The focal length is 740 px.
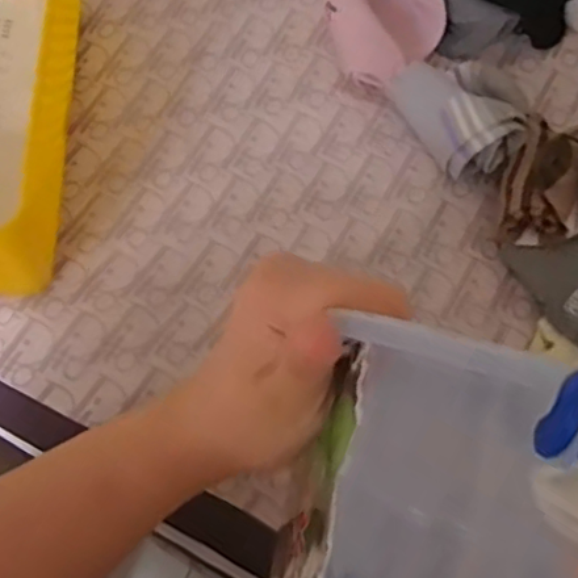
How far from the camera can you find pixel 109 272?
514 millimetres

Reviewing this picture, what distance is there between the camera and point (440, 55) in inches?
22.64

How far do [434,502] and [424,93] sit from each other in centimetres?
37.2

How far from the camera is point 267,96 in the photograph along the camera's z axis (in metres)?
0.567

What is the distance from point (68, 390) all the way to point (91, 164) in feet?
0.557

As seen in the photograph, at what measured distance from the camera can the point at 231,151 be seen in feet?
1.820

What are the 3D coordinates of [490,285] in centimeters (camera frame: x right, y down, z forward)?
(13.9, -0.4, 53.5)

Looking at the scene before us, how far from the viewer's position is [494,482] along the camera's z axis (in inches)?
9.26

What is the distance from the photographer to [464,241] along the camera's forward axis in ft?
1.787

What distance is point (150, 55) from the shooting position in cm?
57.0

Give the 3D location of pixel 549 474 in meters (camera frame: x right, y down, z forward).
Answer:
(0.069, 0.049, 0.209)

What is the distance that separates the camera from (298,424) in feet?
0.887

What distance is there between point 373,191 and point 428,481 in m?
0.337

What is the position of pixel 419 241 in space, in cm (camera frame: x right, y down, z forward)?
(9.2, -3.6, 54.1)

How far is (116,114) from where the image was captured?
0.555 metres

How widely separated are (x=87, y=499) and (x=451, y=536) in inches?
5.97
